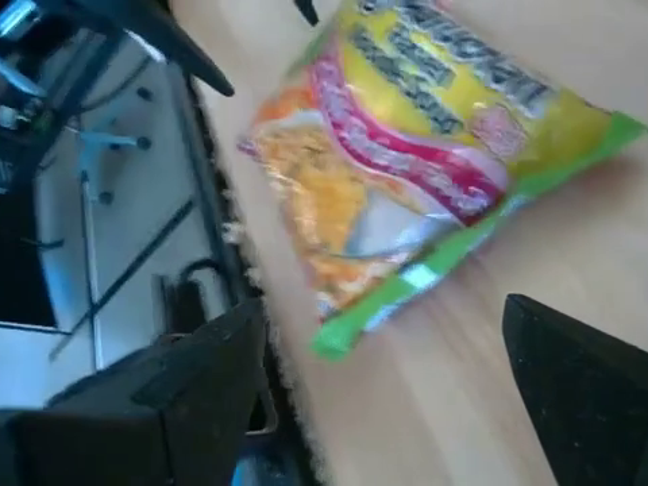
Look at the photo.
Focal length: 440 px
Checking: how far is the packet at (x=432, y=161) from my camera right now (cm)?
Seen from the camera, the packet at (x=432, y=161) lies at a depth of 13.7 cm.
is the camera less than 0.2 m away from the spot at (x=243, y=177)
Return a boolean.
False
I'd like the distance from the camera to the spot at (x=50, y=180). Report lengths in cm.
The spot at (x=50, y=180) lies at roughly 289.9 cm from the camera.
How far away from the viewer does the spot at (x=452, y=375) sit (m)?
Looking through the camera, the spot at (x=452, y=375) is about 0.148 m away.
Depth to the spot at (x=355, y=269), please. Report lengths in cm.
The camera is separated from the spot at (x=355, y=269) by 15.1 cm.
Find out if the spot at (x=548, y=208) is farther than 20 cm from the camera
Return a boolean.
False
